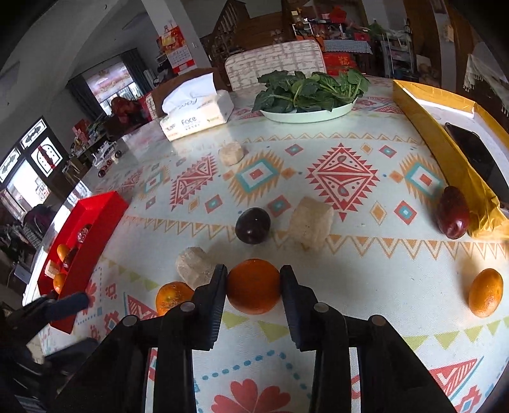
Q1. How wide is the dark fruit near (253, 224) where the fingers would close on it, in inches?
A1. about 1.0 in

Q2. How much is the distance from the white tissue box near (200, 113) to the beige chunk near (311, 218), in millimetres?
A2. about 317 mm

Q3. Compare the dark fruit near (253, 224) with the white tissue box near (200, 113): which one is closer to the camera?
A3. the dark fruit

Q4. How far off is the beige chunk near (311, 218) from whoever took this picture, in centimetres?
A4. about 11.5 cm

